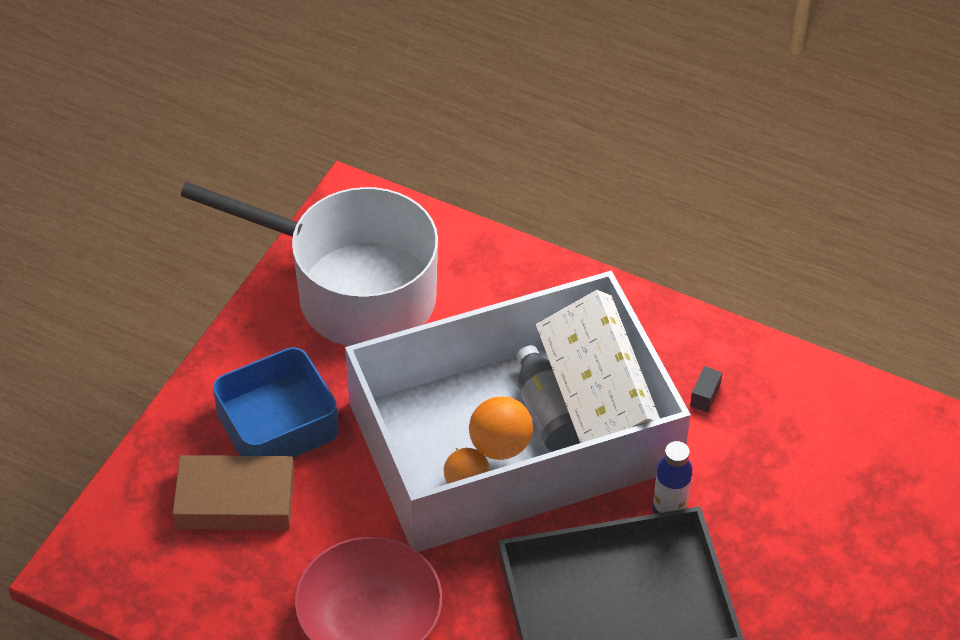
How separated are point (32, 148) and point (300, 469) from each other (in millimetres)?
1507

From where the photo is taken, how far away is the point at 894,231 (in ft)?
12.941

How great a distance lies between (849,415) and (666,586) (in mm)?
380

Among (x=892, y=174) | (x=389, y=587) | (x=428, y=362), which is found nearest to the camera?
(x=389, y=587)

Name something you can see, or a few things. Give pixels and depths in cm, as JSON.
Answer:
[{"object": "bottle", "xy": [545, 400], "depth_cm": 279.4}, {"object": "box", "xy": [234, 492], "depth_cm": 273.4}]

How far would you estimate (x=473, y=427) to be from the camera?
8.957 ft

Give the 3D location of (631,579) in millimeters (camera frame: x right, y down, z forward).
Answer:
(193, 330, 2691)

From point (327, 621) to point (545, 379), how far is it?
0.441 meters

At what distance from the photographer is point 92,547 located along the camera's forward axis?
2720 mm

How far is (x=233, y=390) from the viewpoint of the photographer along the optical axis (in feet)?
9.373

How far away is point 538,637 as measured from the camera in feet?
8.649

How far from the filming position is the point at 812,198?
13.111 ft

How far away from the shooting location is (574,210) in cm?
397.3

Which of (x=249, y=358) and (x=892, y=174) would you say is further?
(x=892, y=174)

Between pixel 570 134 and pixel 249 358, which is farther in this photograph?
pixel 570 134

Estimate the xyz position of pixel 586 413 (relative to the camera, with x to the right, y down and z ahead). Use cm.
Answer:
(13.8, 12.1, 273.7)

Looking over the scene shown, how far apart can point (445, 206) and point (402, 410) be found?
38.0 cm

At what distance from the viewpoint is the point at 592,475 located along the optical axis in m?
2.734
